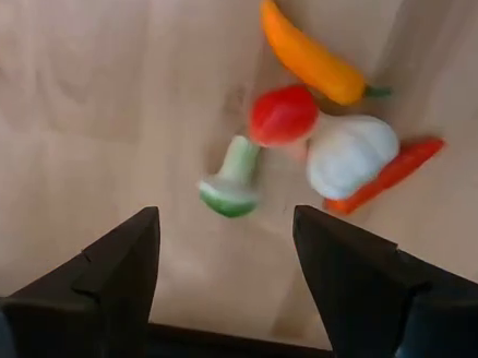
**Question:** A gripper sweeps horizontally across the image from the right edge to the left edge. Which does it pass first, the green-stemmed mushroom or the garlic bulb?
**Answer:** the garlic bulb

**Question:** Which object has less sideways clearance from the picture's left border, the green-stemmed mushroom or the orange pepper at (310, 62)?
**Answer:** the green-stemmed mushroom

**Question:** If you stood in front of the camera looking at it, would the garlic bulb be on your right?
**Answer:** no

